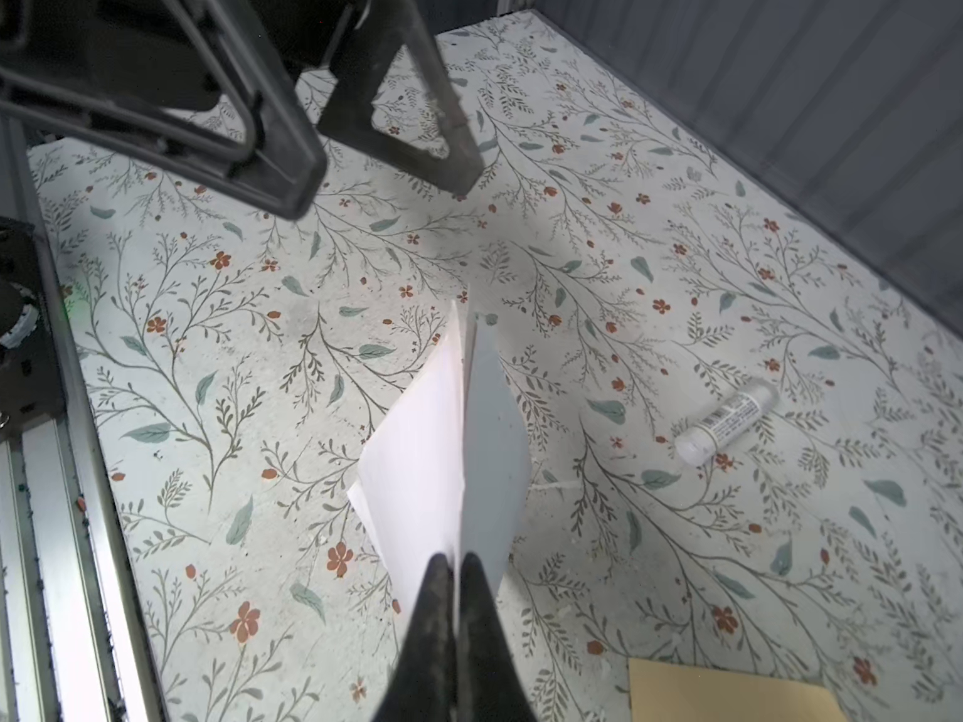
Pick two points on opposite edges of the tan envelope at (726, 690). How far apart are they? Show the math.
Real span ≈ 13.1 cm
Edge pixels: (630, 690), (827, 690)
Span in the image = 827 - 630 = 197 px
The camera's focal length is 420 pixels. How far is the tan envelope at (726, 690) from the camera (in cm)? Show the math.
Distance from the camera = focal length × real span / span in the image = 420 × 13.1 / 197 = 27.9 cm
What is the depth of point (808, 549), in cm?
31.3
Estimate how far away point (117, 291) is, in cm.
37.8
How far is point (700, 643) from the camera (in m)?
0.279
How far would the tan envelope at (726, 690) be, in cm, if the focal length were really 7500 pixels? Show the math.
Distance from the camera = focal length × real span / span in the image = 7500 × 13.1 / 197 = 498.7 cm
